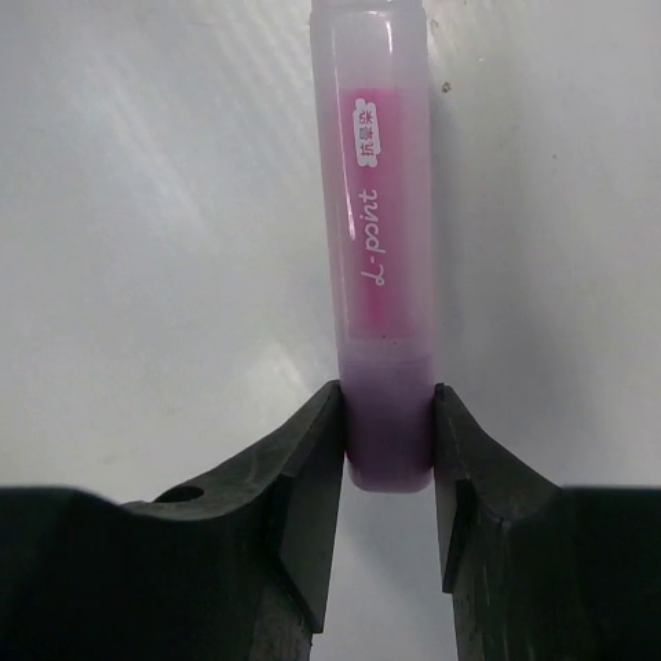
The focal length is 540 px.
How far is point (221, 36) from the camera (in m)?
0.14
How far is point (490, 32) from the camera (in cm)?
14.4
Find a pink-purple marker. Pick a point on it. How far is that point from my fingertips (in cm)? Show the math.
Where the fingertips would meet: pixel (388, 396), depth ~ 14.9 cm
Pink-purple marker: pixel (368, 42), depth ~ 10.8 cm
Forward = object depth - fingertip depth = 10.8 - 14.9 = -4.1 cm
Right of the fingertips ~ -0.3 cm
Down from the fingertips ~ -7.6 cm
Distance = sqrt(forward**2 + right**2 + down**2) = sqrt((-4.1)**2 + (-0.3)**2 + (-7.6)**2) = 8.6 cm
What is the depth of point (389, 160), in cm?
11.6
